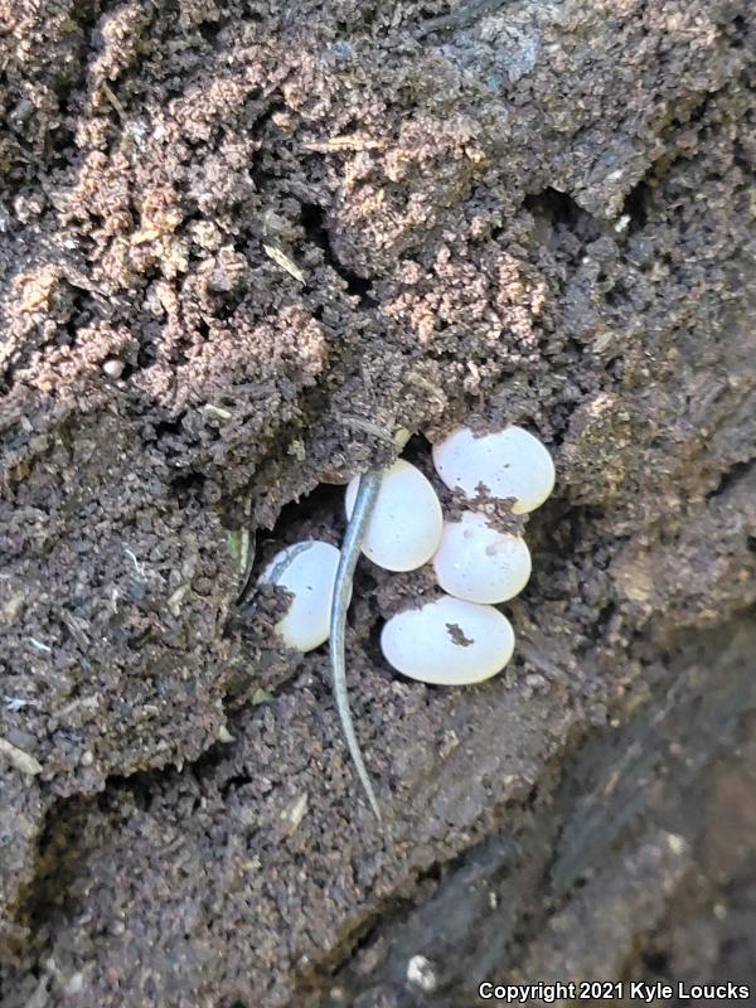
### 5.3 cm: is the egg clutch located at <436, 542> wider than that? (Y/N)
N.

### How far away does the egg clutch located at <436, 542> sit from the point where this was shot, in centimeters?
Somewhere near 14.5 cm.

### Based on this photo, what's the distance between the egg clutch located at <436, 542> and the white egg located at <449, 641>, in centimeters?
I'd say 1.1 cm.

